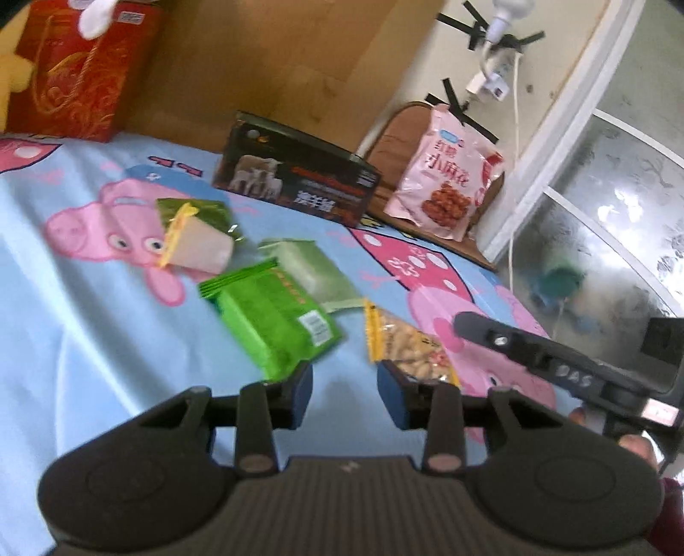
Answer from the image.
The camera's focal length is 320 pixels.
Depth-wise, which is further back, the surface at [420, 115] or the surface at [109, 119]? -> As for the surface at [420, 115] and the surface at [109, 119], the farther away is the surface at [420, 115].
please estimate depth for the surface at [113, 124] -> Measured from the camera, the surface at [113, 124] is 29.4 cm away.
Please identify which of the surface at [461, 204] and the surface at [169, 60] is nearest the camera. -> Of the surface at [461, 204] and the surface at [169, 60], the shallower in depth is the surface at [169, 60].
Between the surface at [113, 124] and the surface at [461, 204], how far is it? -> The surface at [461, 204] and the surface at [113, 124] are 60.0 cm apart.
